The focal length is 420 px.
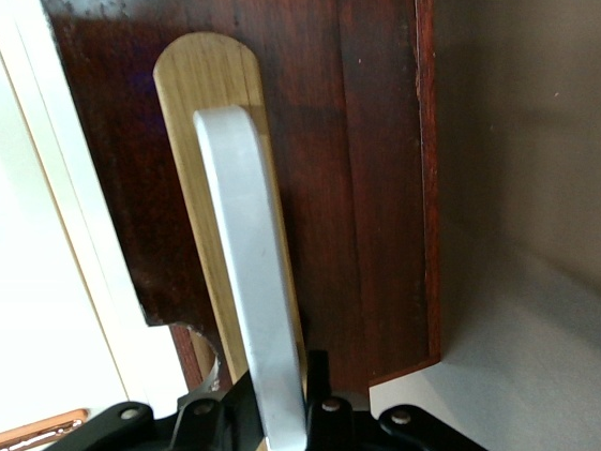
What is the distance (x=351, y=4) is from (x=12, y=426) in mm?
352

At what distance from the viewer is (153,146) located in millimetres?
131

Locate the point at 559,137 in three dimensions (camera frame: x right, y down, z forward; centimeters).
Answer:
(12.1, -4.1, 18.8)

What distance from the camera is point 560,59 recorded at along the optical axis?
0.178 metres

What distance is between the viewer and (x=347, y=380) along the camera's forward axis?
0.231 metres

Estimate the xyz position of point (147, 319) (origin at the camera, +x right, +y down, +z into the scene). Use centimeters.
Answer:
(-5.5, 3.4, 15.2)

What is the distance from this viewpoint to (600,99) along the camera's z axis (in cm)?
16.4

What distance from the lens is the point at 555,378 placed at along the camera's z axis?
227mm

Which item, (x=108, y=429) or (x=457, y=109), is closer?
(x=108, y=429)

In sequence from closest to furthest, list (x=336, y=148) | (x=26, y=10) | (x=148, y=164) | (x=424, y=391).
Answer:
(x=148, y=164)
(x=336, y=148)
(x=26, y=10)
(x=424, y=391)

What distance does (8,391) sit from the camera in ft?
0.931

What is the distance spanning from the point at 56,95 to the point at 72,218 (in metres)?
0.071

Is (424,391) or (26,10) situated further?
(424,391)

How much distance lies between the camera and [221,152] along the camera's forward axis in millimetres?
101

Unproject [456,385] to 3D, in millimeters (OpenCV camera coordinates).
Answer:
(133, 135, 347)

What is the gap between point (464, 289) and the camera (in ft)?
0.987

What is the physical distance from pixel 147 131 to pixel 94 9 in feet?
0.120

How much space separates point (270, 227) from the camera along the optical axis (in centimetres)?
10.6

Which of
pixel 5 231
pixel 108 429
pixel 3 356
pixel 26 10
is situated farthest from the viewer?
pixel 3 356

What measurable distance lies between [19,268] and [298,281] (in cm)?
17.8

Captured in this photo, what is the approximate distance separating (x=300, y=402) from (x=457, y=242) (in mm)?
207

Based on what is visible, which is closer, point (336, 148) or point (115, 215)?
point (115, 215)

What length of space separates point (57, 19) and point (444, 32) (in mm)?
220
